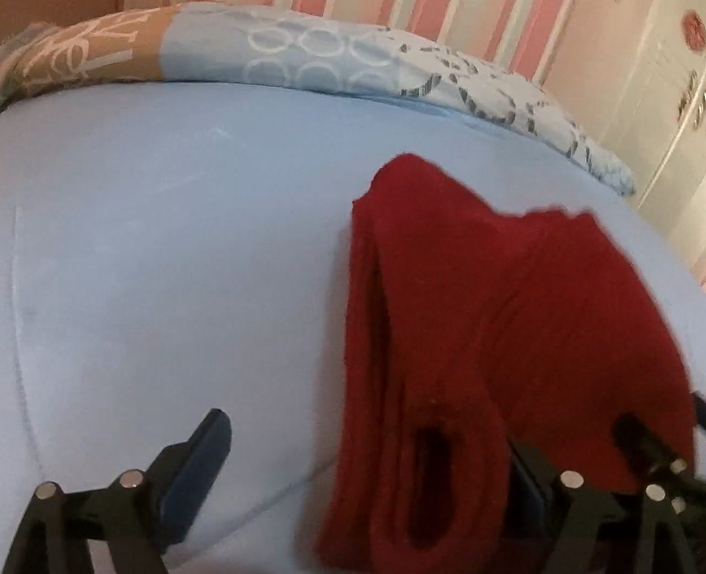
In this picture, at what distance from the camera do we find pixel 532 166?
21.75 inches

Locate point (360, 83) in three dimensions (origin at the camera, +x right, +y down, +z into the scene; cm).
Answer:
(1.6, -39.2, 56.5)

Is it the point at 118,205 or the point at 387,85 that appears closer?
the point at 118,205

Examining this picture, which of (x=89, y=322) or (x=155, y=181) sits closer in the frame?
(x=89, y=322)

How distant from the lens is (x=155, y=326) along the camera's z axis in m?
0.154

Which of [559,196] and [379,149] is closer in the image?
[379,149]

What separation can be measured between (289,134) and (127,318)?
0.982ft

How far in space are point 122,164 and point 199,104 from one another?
22.1 cm

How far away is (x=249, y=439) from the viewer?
127mm

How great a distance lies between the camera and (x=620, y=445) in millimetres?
109

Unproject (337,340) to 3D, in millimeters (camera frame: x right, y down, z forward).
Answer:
(-8, 28, 177)

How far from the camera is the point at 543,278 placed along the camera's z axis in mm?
154

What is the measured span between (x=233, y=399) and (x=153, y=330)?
5.9cm

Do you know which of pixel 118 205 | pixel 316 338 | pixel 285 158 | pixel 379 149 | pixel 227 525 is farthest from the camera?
pixel 379 149

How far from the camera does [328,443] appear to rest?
135 millimetres

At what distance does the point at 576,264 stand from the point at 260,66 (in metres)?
0.628

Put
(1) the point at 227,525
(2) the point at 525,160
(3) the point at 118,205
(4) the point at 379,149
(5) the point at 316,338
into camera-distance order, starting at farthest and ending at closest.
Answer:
(2) the point at 525,160 → (4) the point at 379,149 → (3) the point at 118,205 → (5) the point at 316,338 → (1) the point at 227,525

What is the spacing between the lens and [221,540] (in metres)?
0.093

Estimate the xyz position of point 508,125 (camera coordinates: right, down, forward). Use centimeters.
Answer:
(33.7, -36.0, 62.0)

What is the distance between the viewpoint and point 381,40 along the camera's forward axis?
24.60 inches

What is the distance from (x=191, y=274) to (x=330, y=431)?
12.1 cm

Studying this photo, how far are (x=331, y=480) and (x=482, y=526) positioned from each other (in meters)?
0.073

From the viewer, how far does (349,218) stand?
0.862ft
